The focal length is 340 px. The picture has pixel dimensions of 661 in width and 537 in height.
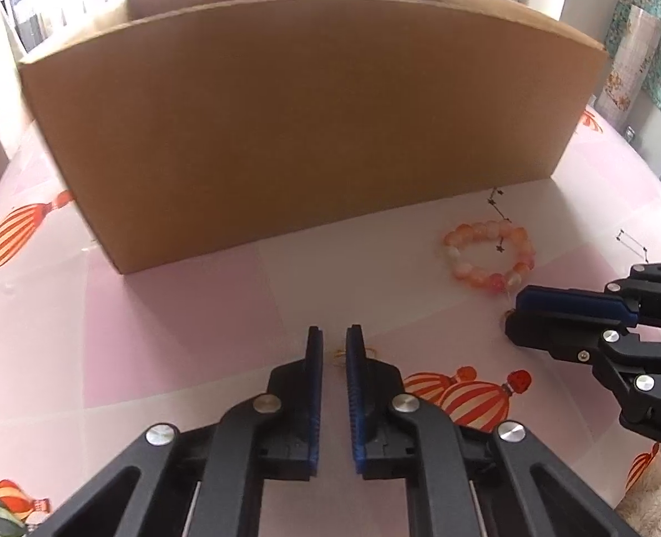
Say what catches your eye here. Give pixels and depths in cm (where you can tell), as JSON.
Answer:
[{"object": "pink tablecloth", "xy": [196, 305], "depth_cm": 14.4}, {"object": "tall cardboard box", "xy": [301, 117], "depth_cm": 11.7}, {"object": "patterned roll", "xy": [629, 61]}]

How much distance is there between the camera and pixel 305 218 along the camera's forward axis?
165mm

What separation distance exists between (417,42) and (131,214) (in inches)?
5.18

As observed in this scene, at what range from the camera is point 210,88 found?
0.10 m

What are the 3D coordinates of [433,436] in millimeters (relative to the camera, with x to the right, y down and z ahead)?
(21, 35, 62)

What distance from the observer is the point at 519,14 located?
0.563 ft

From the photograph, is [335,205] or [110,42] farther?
[335,205]

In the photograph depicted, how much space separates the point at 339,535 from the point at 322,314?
0.297 ft

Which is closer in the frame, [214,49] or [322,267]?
[214,49]

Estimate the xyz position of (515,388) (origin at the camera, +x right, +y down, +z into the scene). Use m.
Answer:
(0.079, 0.052, 0.124)

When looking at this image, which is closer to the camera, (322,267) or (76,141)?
(76,141)

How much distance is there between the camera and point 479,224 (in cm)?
17.0

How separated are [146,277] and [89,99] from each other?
0.09 meters

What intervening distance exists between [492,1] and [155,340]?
1.068 ft

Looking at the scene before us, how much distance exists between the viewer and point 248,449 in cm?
6.1

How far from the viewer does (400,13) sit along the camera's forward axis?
0.09 meters

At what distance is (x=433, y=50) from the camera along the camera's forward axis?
107 mm

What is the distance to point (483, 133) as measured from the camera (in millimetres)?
154
